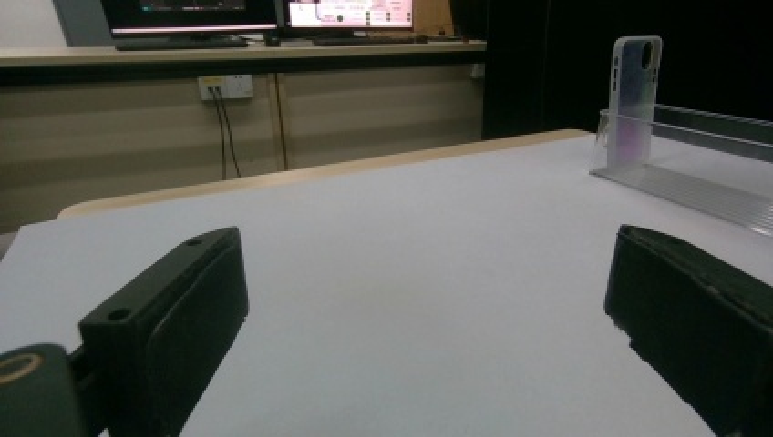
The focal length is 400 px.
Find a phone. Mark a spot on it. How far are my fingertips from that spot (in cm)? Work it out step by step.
Where the fingertips would meet: at (421, 244), depth ≈ 11.4 cm
Phone: at (637, 50), depth ≈ 42.9 cm
Ahead = object depth − fingertip depth = 42.9 − 11.4 = 31.5 cm
Right of the fingertips ≈ 26.3 cm
Down from the fingertips ≈ -19.2 cm
Distance = √(ahead² + right² + down²) = √(31.5² + 26.3² + (-19.2)²) = 45.3 cm
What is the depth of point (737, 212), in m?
0.353
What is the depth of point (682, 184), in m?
0.382
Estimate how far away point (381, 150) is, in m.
1.759
